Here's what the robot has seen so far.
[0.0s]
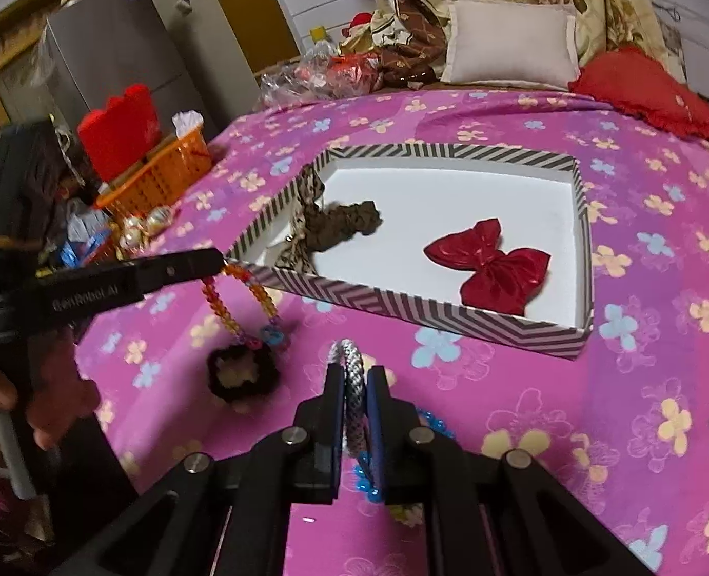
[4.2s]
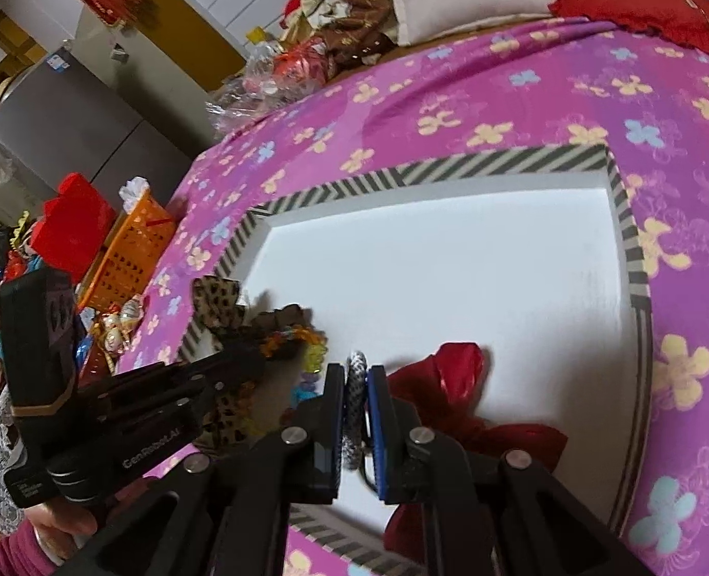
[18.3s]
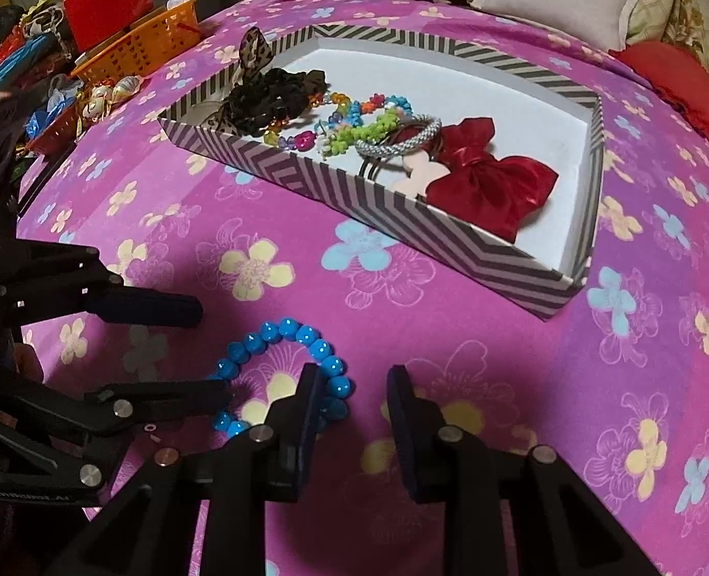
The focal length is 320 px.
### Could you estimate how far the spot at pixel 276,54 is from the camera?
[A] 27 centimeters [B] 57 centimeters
[A] 27 centimeters

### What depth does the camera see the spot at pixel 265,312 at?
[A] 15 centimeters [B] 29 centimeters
[A] 15 centimeters

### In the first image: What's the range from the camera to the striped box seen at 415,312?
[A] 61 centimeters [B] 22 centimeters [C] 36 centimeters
[B] 22 centimeters

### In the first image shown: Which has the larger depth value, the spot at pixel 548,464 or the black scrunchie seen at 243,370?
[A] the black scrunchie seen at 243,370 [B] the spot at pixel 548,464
[A] the black scrunchie seen at 243,370

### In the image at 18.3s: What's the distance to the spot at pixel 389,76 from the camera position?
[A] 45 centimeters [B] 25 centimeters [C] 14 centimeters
[B] 25 centimeters

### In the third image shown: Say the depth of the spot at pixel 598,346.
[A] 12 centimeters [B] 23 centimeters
[A] 12 centimeters

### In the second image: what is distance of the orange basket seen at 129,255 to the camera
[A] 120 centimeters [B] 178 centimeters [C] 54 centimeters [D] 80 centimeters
[C] 54 centimeters

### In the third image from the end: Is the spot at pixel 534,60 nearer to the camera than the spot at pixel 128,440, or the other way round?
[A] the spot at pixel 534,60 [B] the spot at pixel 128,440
[B] the spot at pixel 128,440

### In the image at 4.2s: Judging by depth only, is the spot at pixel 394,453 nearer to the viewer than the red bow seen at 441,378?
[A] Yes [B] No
[A] Yes

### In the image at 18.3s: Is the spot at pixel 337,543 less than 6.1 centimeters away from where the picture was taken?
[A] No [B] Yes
[A] No

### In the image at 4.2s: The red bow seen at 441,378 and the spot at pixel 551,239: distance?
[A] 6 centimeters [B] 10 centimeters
[B] 10 centimeters

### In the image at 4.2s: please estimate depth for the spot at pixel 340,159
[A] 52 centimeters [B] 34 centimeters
[B] 34 centimeters

